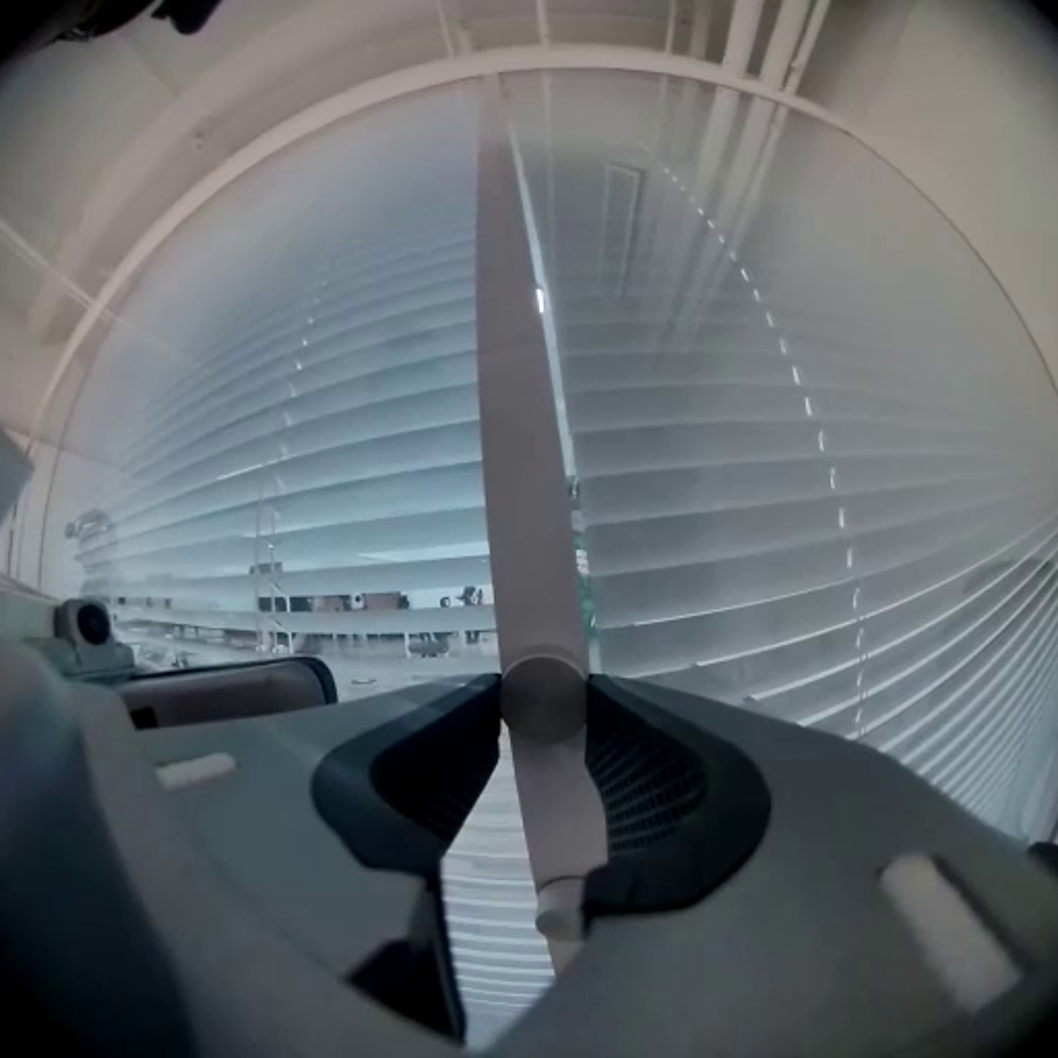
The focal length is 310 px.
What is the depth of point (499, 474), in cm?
11.3
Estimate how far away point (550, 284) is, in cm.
17.8
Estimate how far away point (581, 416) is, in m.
0.16
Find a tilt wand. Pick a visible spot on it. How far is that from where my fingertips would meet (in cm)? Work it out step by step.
Where the fingertips would meet: pixel (520, 669), depth ≈ 10.7 cm
Tilt wand: pixel (515, 412), depth ≈ 11.6 cm
Forward = object depth − fingertip depth = 11.6 − 10.7 = 0.9 cm
Right of the fingertips ≈ -0.2 cm
Down from the fingertips ≈ -9.5 cm
Distance = √(forward² + right² + down²) = √(0.9² + (-0.2)² + (-9.5)²) = 9.5 cm
